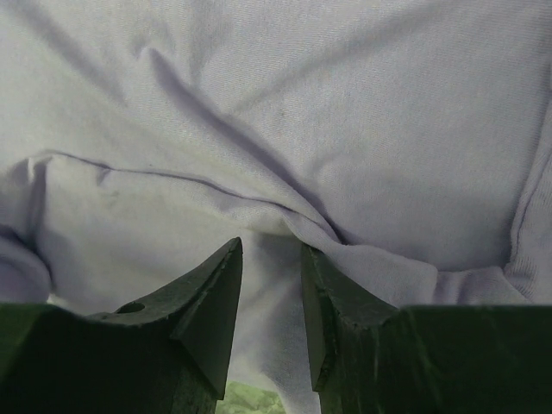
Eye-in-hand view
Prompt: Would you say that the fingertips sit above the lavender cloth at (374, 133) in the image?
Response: No

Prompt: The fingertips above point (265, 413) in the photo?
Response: Yes

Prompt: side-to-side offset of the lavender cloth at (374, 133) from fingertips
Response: Right by 39 mm

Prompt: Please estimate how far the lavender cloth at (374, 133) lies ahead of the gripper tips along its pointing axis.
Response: Roughly 20 mm

